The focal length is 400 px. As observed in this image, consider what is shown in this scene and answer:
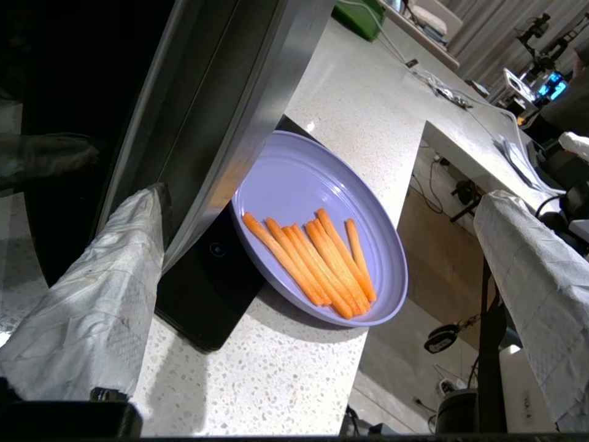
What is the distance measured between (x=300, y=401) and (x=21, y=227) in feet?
0.676

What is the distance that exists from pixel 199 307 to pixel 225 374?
0.154ft

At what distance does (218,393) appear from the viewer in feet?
0.780

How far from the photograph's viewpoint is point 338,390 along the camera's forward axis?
0.286 metres

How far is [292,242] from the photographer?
34.0 centimetres

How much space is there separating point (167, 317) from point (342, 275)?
0.516 ft

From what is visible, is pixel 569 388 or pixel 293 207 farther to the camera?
pixel 293 207

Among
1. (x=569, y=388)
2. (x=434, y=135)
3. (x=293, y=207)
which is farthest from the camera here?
(x=434, y=135)

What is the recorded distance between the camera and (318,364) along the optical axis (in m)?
0.291

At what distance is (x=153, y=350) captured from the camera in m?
0.232

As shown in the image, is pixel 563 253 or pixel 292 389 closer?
pixel 563 253

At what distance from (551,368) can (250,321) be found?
22.0cm

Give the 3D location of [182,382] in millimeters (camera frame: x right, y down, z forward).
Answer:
(-65, 94, 230)

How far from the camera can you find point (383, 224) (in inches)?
16.30

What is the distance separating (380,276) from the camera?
15.07 inches

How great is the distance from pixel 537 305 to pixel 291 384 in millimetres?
204

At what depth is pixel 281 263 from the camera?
0.322m

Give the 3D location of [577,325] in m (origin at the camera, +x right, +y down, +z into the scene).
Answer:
(0.059, 0.022, 0.082)

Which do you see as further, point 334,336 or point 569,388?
point 334,336

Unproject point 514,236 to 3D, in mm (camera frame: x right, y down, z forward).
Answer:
(61, 4, 110)

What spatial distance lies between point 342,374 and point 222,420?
104mm

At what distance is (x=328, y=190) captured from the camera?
416mm

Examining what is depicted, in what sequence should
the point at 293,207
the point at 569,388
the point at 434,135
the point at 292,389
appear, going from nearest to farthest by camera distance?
the point at 569,388, the point at 292,389, the point at 293,207, the point at 434,135
